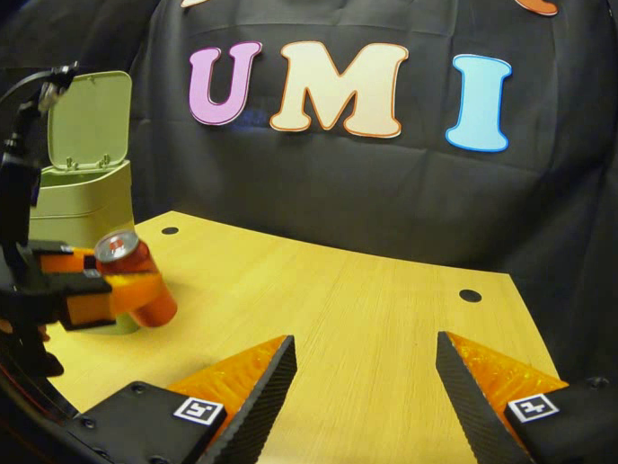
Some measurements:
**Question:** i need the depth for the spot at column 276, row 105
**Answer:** 751 mm

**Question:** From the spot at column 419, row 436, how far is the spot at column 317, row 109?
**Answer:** 804 mm

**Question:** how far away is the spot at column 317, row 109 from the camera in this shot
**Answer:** 717 mm

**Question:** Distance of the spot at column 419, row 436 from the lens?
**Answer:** 264 mm

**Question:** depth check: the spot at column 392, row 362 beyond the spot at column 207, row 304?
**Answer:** No

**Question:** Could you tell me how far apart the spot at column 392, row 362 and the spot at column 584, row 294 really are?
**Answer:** 688 mm

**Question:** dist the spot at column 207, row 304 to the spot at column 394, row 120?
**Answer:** 633 mm

